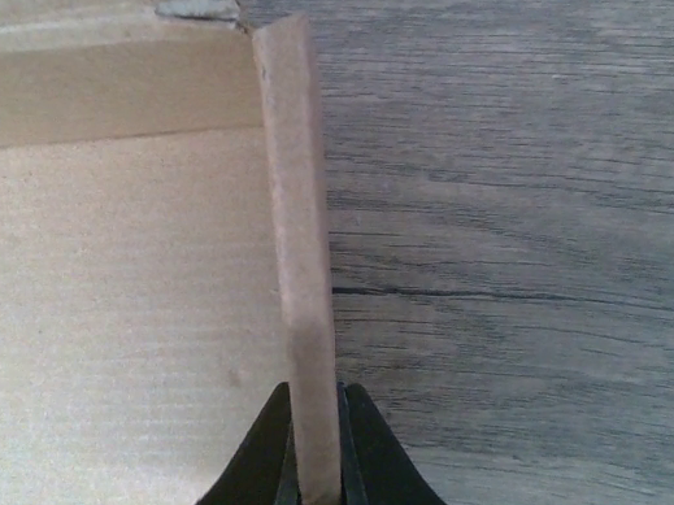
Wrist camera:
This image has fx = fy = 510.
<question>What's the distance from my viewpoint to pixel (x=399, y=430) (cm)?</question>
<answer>approx. 13.6 cm</answer>
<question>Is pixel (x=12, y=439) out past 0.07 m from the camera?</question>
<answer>yes</answer>
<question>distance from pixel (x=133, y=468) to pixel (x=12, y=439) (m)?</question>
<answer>approx. 0.032 m</answer>
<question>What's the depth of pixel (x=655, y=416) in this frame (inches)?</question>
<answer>approx. 5.2 in</answer>
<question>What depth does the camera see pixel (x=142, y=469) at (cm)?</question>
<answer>approx. 12.4 cm</answer>
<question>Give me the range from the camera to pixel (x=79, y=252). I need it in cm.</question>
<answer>approx. 12.4 cm</answer>
